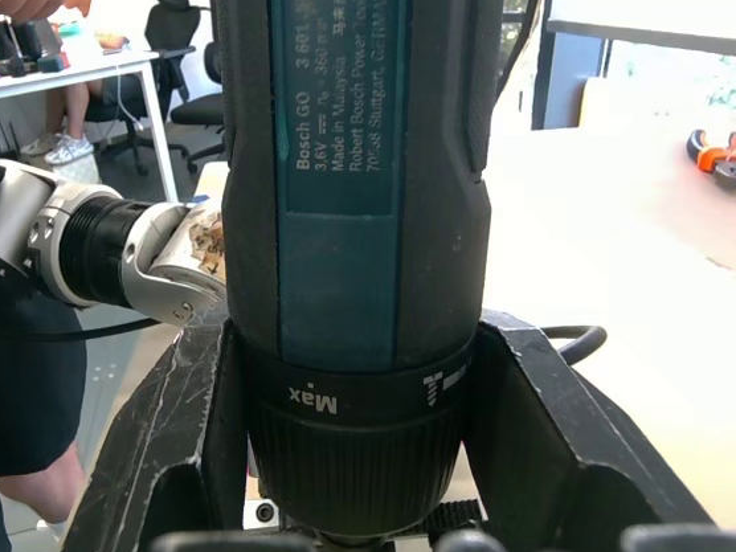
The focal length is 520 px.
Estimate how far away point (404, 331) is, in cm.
6.7
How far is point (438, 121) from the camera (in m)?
0.06
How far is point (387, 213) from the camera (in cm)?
6.3
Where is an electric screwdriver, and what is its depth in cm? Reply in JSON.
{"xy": [360, 45], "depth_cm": 5.8}
